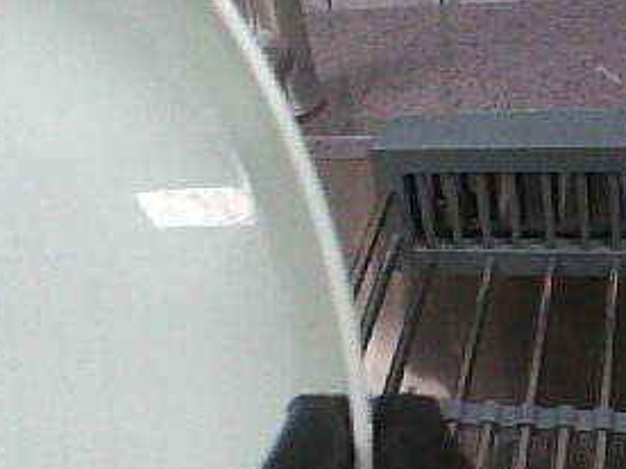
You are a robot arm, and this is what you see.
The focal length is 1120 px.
Q: The surface at column 488, row 141 is how far from the camera? Roughly is fine.
A: The surface at column 488, row 141 lies at roughly 61 centimeters from the camera.
Q: How far away from the viewer does the surface at column 71, row 286 sit? Roughly is fine.
A: The camera depth at the surface at column 71, row 286 is 16 centimeters.
Q: How far from the surface at column 71, row 286 is the surface at column 461, row 422? Roughly is fine.
A: Measured point to point, the surface at column 461, row 422 and the surface at column 71, row 286 are 42 centimeters apart.
Q: which one closer to camera, the surface at column 461, row 422 or the surface at column 413, row 259?
A: For the surface at column 461, row 422 versus the surface at column 413, row 259, closer to the camera is the surface at column 461, row 422.
Q: So how far away from us is the surface at column 588, row 340 in this picture? Roughly is fine.
A: Relative to the camera, the surface at column 588, row 340 sits at a depth of 58 centimeters.
Q: is the surface at column 593, row 30 more distant from the lens than the surface at column 37, row 300
A: Yes.
